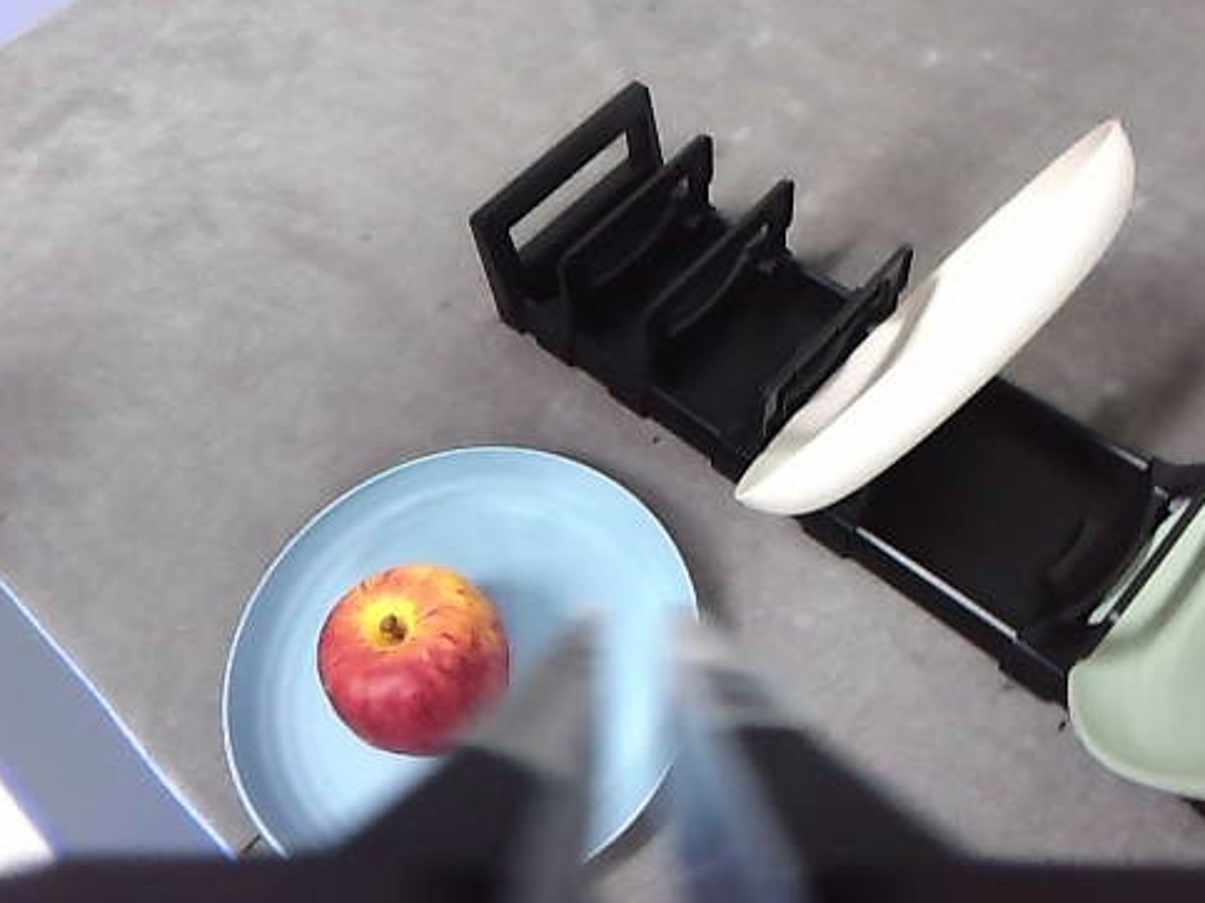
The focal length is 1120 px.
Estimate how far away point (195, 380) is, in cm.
58.8
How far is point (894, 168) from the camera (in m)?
0.623
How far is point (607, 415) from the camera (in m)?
0.553
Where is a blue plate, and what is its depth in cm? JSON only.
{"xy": [547, 532], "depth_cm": 51.3}
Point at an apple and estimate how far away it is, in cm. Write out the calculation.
Location: (412, 657)
Edges: (345, 722), (477, 589)
Apparent size = sqrt((477 - 345)^2 + (722 - 589)^2) = 187 px
True size ≈ 6.9 cm
Distance from the camera = focal length * true size / apparent size = 1120 * 6.9 / 187 = 41.3 cm
